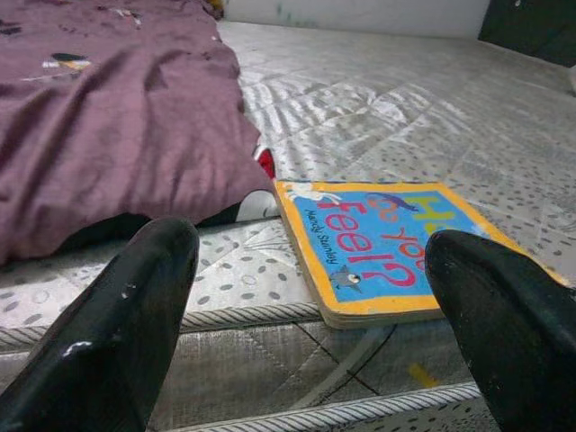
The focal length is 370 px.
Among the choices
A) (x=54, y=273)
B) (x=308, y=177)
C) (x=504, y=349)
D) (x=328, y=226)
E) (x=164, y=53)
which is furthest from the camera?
(x=164, y=53)

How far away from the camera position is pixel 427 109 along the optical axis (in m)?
0.618

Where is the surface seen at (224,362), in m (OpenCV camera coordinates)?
(-0.039, 0.085, 0.212)

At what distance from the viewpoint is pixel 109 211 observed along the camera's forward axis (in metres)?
0.235

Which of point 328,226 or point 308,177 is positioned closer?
point 328,226

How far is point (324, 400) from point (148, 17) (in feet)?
3.347

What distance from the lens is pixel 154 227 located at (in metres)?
0.089

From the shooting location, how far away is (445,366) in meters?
0.245

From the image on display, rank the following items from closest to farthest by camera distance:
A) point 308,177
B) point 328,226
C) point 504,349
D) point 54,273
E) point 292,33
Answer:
1. point 504,349
2. point 54,273
3. point 328,226
4. point 308,177
5. point 292,33

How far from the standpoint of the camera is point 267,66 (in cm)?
75.5

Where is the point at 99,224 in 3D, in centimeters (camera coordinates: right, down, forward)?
(-12.5, 0.6, 23.8)

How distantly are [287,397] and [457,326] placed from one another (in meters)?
0.169

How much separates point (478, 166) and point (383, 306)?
295mm

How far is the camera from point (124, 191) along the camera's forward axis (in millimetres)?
240

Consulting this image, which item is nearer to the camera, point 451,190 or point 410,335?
point 410,335

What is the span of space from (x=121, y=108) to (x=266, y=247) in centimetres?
15.0

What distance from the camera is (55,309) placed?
8.17 inches

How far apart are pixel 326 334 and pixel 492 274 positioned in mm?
160

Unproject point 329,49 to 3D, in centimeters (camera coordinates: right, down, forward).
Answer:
(10.5, -45.6, 100.2)

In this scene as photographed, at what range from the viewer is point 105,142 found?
0.820 ft

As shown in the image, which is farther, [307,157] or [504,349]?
[307,157]

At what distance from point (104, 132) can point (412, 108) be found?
19.70 inches

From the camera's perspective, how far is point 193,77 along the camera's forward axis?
52.8 centimetres
